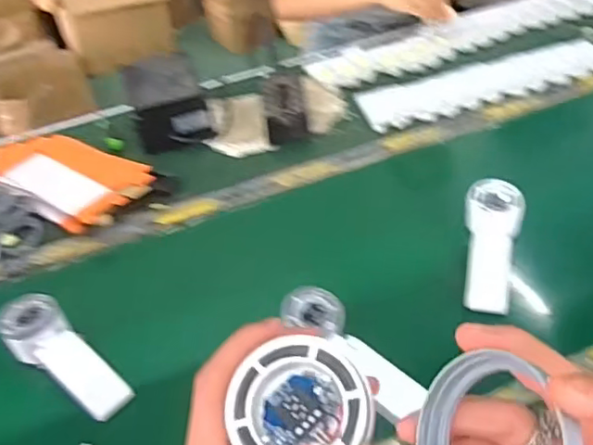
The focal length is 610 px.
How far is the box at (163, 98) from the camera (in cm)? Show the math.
Opposite edges: (153, 57), (180, 148)
Actual size ≈ 14.8 cm
Size in the image = √((180 - 153)² + (148 - 57)²) = 95 px
Distance from the camera = focal length × actual size / size in the image = 610 × 14.8 / 95 = 95.0 cm
